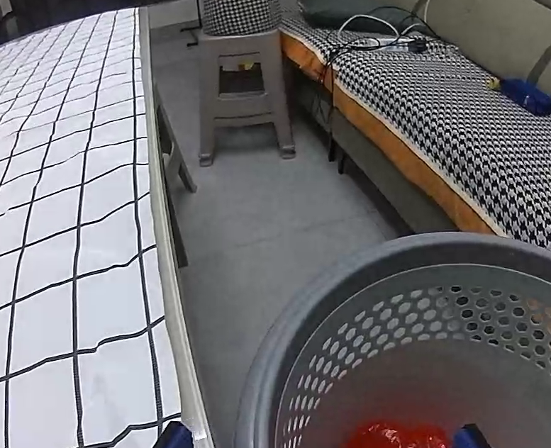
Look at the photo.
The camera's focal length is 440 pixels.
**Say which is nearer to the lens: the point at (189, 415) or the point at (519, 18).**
The point at (189, 415)

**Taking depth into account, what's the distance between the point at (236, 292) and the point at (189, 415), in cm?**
103.8 cm

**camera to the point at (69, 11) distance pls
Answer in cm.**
304.0 cm

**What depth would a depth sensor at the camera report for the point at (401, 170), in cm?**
102.6 cm

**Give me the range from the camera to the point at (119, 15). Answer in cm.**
77.8 cm

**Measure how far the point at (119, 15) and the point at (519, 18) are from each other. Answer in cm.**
122.0 cm

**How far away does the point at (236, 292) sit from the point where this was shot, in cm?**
117.4 cm

